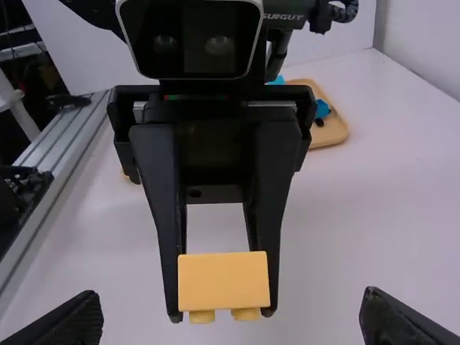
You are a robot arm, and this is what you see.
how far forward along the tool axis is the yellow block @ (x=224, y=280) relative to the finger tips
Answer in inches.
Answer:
Depth-wise, along the approach, the yellow block @ (x=224, y=280) lies in front of the fingers by 0.6 inches.
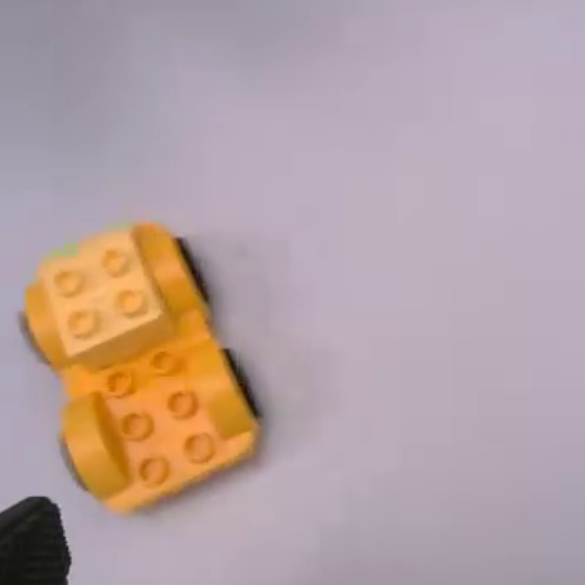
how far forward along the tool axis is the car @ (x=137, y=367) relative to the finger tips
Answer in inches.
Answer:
Depth-wise, along the approach, the car @ (x=137, y=367) lies in front of the fingers by 4.6 inches.
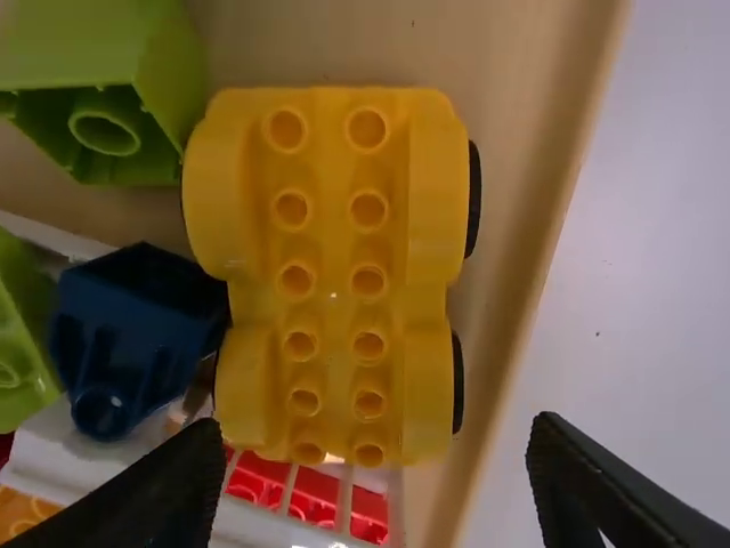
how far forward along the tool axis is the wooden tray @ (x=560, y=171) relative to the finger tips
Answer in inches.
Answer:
Depth-wise, along the approach, the wooden tray @ (x=560, y=171) lies in front of the fingers by 1.6 inches.
